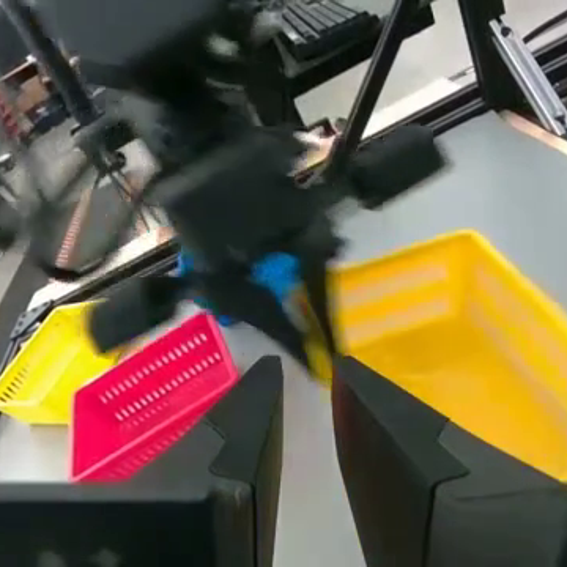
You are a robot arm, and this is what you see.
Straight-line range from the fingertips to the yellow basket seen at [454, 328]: 327 millimeters.
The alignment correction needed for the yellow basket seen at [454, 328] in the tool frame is 141 millimeters right and 112 millimeters down.
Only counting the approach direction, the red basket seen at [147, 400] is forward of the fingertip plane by 354 millimeters.
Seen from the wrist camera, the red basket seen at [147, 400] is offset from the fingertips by 128 millimeters left.
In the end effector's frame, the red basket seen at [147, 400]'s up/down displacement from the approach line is 231 millimeters down.
